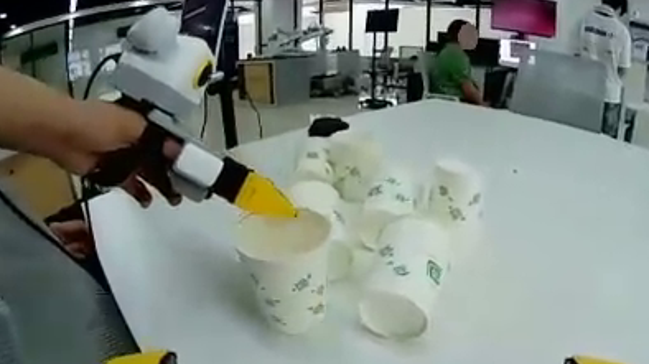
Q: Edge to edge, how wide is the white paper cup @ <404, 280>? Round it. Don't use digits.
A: Five centimetres
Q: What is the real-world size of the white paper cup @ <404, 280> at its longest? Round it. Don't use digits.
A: Ten centimetres
